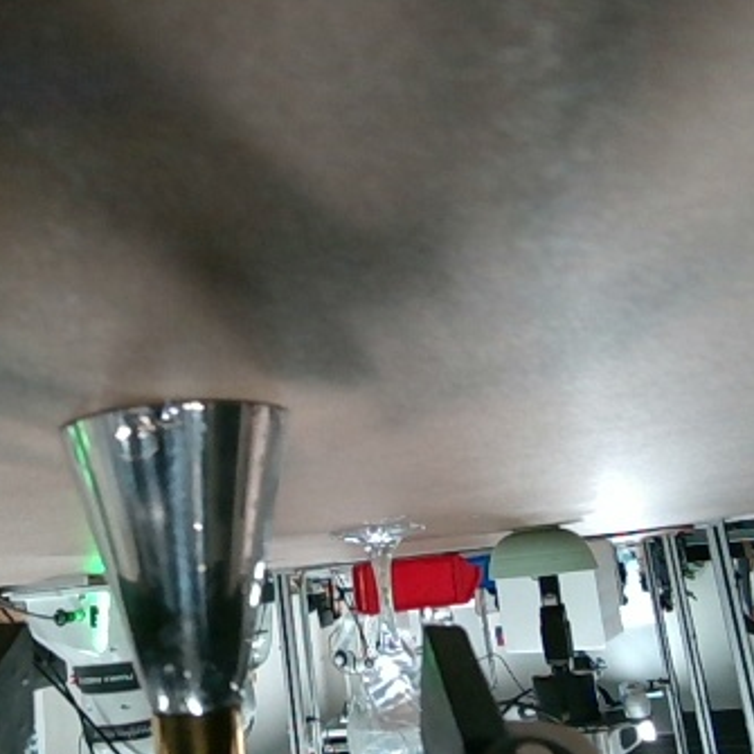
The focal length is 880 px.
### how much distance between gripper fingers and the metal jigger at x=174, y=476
4.9 centimeters

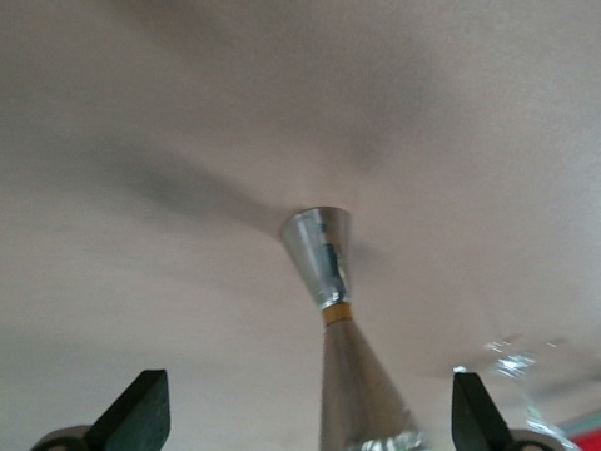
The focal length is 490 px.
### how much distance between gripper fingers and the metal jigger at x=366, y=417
3.9 centimeters

